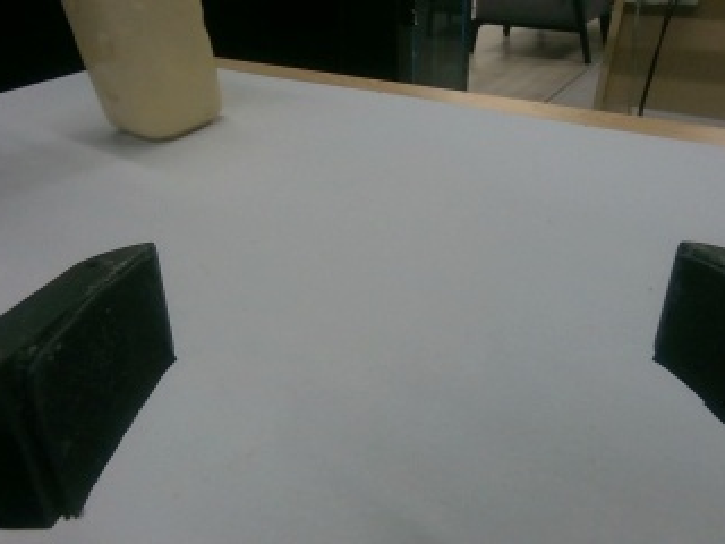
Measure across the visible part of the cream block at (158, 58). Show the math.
Physical size ≈ 10.0 cm
Edges: (90, 76), (208, 46)
Size in pixels = sqrt((208 - 90)^2 + (76 - 46)^2) = 122 px
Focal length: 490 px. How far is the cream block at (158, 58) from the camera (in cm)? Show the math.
Distance = focal length * physical size / size in pixels = 490 * 10.0 / 122 = 40.2 cm
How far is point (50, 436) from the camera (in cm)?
6.0
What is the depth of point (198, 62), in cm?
40.1
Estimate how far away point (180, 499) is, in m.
0.16
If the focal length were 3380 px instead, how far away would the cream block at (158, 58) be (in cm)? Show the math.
Distance = focal length * physical size / size in pixels = 3380 * 10.0 / 122 = 277.0 cm
